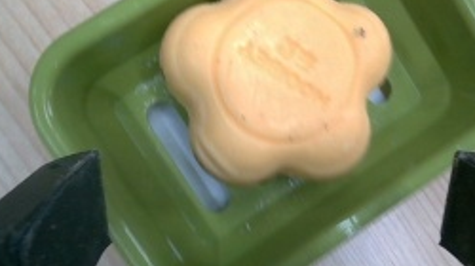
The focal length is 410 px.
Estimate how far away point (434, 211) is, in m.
0.153
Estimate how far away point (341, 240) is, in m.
0.113
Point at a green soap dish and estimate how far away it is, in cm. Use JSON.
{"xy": [437, 111], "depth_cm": 13.8}
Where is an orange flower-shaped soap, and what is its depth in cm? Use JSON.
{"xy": [278, 78], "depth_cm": 10.5}
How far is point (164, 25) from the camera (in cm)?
12.2
